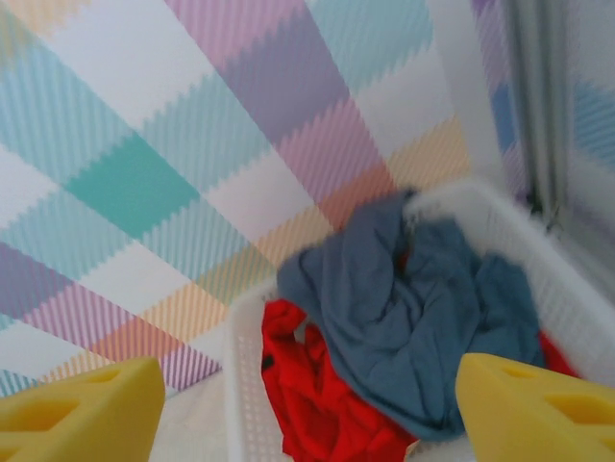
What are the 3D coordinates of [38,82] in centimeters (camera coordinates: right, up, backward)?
(-19.9, 11.3, -28.1)

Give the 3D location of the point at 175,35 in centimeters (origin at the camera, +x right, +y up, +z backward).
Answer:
(-9.7, 15.0, -28.5)

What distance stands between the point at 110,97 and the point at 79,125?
37 millimetres

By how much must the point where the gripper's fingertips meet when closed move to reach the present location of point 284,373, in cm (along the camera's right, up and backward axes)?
(-2.2, -12.1, -32.3)

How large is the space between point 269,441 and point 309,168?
0.287 m

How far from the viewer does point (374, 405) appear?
0.354 metres

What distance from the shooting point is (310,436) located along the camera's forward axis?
1.257 feet

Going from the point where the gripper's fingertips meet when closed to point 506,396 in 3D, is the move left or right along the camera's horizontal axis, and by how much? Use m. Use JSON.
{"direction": "right", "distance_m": 0.037}

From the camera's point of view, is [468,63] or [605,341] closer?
[605,341]

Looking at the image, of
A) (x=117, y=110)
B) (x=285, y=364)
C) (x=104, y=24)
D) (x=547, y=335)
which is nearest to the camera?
(x=104, y=24)

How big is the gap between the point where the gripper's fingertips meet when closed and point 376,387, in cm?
28.6

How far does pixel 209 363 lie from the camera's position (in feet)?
1.854

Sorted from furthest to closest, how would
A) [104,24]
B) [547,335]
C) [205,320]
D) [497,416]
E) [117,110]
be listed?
[205,320], [547,335], [117,110], [104,24], [497,416]

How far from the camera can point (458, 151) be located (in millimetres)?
430

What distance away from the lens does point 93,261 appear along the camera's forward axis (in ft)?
1.303

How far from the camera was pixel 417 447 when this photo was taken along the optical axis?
0.365 m

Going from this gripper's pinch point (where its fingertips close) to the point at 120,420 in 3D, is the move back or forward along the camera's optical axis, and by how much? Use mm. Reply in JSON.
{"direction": "back", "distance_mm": 19}

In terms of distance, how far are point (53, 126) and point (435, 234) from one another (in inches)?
14.90

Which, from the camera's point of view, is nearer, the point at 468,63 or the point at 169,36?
the point at 169,36

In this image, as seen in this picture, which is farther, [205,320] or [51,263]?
[205,320]

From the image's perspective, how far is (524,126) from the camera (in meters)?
0.422

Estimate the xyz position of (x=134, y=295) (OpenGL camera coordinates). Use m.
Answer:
(-0.199, -0.074, -0.442)

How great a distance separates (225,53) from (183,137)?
8.2cm

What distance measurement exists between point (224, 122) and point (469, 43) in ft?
0.787

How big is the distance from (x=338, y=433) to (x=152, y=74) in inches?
14.53

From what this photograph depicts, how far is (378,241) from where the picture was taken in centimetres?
39.7

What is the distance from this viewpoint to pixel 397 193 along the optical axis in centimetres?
43.7
